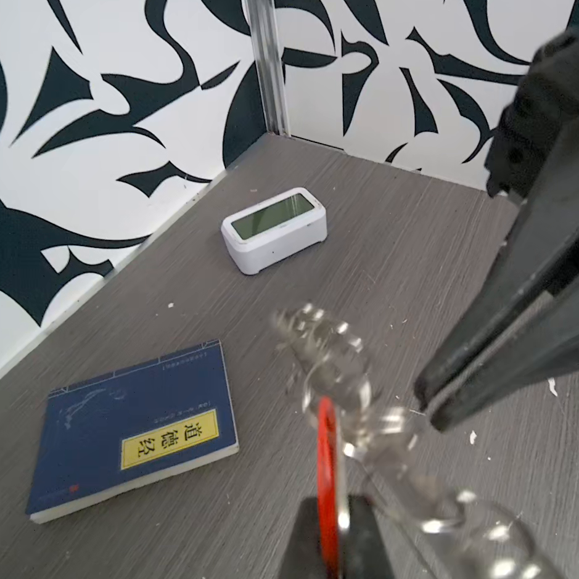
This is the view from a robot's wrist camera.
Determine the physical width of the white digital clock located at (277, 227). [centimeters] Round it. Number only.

8

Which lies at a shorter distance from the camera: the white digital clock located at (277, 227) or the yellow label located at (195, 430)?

yellow label

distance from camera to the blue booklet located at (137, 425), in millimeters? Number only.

416

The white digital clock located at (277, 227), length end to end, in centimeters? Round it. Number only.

14

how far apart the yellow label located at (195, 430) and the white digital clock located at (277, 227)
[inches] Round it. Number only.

10

